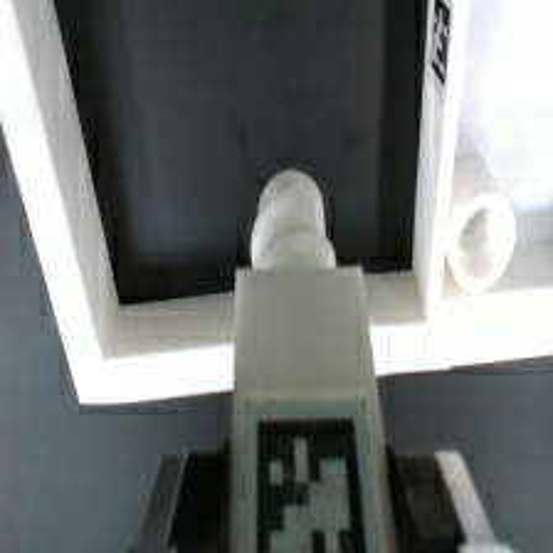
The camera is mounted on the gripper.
> Quick one: depth of the point at (x=499, y=238)?
About 208 mm
> Quick one: depth of the point at (x=519, y=418)?
About 280 mm
> Quick one: depth of the point at (x=475, y=443)?
About 288 mm
> Quick one: depth of the point at (x=30, y=287)?
About 248 mm
> Quick one: depth of the point at (x=490, y=99)?
About 208 mm
